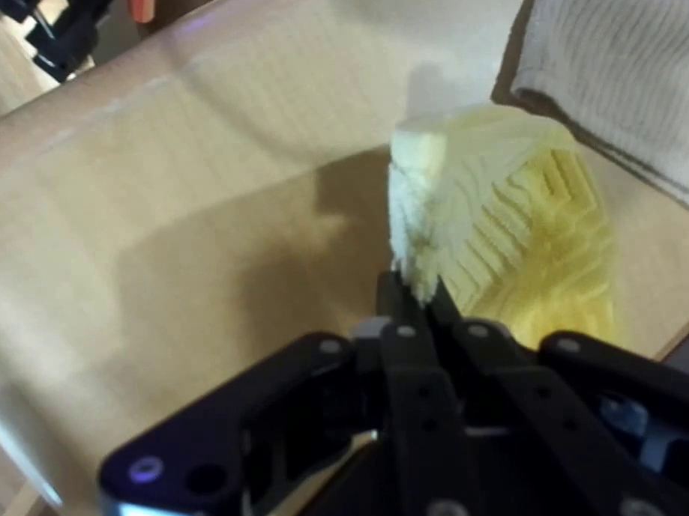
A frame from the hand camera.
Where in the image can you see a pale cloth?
(x=663, y=93)
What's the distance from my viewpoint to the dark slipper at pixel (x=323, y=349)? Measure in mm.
I don't see the dark slipper anywhere in the frame.
